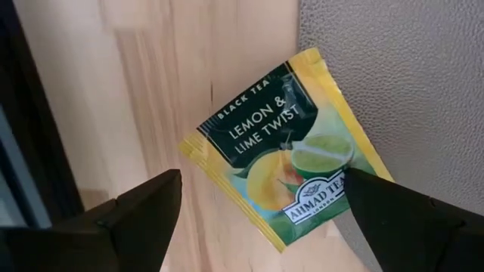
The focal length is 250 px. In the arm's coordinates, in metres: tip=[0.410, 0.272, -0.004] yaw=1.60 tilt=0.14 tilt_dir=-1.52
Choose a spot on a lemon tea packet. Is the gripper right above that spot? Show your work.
Lemon tea packet: at (281, 155)
Spot straight below the gripper: (266, 180)
Error right in the picture ≈ 0.005 m
Error up in the picture ≈ 0.015 m
Picture right, in the arm's axes = (cos(yaw), sin(yaw)) = (cos(1.60), sin(1.60)) = (-0.029, 1.000)
Picture up, in the arm's axes = (-sin(yaw), cos(yaw)) = (-1.000, -0.029)
Move = error right × picture right + error up × picture up = 0.005 × (-0.029, 1.000) + 0.015 × (-1.000, -0.029) = (-0.015, 0.005) m
Target = tip + move = (0.410, 0.272) + (-0.015, 0.005) = (0.395, 0.277) m
Length of the move = √((-0.015)² + 0.005²) = 0.016 m
Lined up (within 0.02 m)? 0.016 < 0.02, so yes
